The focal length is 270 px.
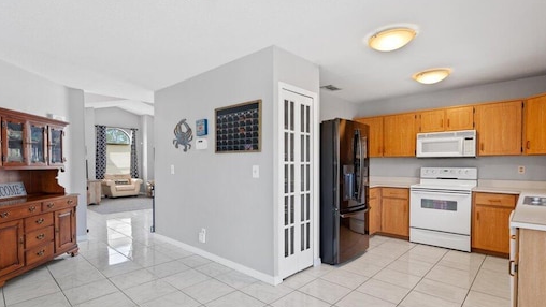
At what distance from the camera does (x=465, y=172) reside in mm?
4418

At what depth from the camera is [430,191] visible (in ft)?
13.9

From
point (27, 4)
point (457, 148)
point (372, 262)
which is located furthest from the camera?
point (457, 148)

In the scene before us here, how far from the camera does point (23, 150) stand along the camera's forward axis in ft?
9.89

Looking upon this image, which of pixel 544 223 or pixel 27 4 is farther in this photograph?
pixel 27 4

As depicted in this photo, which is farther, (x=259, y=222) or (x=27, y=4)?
(x=259, y=222)

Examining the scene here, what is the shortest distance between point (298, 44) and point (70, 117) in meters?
3.84

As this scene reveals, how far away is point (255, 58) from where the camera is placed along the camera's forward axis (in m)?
3.00

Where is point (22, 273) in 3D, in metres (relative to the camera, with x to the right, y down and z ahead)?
(-2.71, 1.29, 2.78)

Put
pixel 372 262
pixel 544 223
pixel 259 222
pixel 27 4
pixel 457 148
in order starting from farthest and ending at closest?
pixel 457 148, pixel 372 262, pixel 259 222, pixel 27 4, pixel 544 223

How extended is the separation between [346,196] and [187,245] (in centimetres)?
231

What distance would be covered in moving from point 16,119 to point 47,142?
1.61 feet

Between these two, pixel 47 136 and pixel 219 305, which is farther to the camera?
pixel 47 136

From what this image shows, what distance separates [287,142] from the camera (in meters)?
3.00

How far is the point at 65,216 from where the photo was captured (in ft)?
11.2

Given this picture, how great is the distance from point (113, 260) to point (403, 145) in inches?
189

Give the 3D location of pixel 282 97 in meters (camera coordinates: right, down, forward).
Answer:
(0.09, -0.59, 2.89)

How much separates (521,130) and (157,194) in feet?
17.7

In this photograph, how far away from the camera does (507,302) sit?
2518mm

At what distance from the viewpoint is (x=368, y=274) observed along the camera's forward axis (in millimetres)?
3123

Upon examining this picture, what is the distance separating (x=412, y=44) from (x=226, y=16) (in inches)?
75.6

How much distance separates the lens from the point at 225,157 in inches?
130

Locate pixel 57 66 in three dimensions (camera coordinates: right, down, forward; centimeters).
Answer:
(-270, -109, 332)
